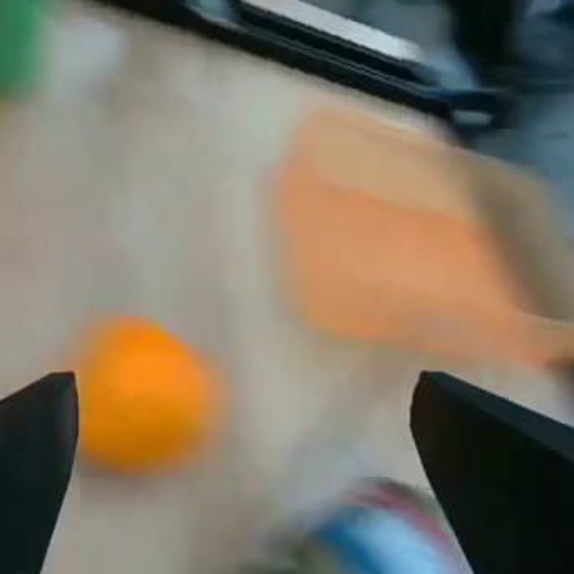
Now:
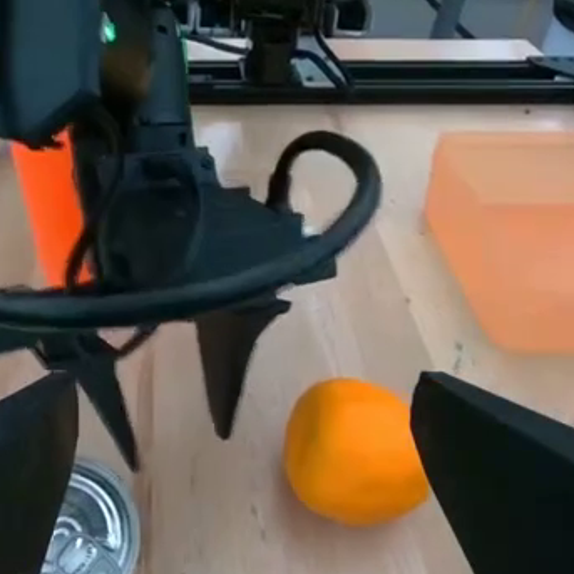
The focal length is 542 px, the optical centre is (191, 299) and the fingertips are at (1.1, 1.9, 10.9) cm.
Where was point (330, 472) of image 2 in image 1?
[110, 409]
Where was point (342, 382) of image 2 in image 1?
[137, 322]
